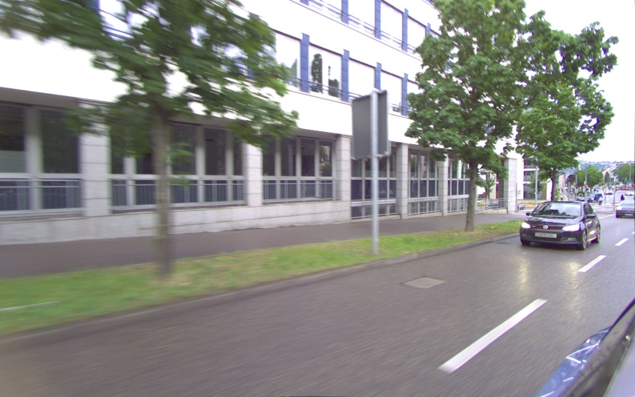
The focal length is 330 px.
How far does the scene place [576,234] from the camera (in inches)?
375

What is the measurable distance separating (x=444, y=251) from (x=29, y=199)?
1195 centimetres

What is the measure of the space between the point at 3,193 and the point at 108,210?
9.97ft

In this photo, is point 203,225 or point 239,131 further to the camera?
point 203,225

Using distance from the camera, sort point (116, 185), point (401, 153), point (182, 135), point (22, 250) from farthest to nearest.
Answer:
point (401, 153)
point (182, 135)
point (116, 185)
point (22, 250)

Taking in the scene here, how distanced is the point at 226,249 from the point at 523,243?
30.6 feet

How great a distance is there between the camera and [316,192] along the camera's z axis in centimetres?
1448

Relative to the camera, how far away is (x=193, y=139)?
13.3 m

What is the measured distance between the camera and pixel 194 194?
42.0 ft

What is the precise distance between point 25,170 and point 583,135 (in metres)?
28.2

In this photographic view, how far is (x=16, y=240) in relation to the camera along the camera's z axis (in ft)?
25.9

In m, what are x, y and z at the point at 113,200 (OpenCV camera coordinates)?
(-5.68, 0.16, 9.35)

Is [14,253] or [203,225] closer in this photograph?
[14,253]

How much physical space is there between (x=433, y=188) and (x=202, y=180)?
18036 mm

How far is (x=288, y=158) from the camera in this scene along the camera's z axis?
67.6 ft

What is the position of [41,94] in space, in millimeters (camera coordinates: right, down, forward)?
(-6941, -2467, 8385)

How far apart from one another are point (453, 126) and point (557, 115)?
11830 millimetres

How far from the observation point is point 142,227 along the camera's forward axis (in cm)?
973

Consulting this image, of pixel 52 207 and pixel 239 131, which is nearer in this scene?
pixel 239 131

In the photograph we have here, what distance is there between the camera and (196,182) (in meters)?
12.8

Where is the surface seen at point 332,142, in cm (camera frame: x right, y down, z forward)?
(106, -274, 1777)

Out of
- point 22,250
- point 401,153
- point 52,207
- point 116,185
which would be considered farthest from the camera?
point 401,153

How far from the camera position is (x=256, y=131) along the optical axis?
622 cm
